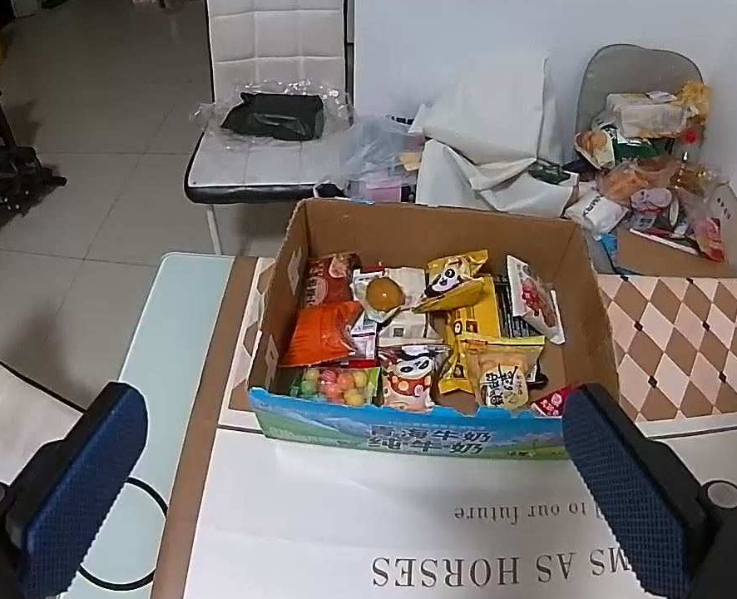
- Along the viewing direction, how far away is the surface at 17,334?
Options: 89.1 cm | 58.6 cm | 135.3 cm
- 135.3 cm
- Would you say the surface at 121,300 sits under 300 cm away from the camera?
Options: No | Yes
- Yes
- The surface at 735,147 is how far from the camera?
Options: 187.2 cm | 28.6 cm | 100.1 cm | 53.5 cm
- 100.1 cm
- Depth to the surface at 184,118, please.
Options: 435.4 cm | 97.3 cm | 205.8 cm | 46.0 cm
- 205.8 cm
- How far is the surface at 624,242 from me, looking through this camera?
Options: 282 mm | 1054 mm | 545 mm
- 1054 mm
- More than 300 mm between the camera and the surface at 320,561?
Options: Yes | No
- Yes
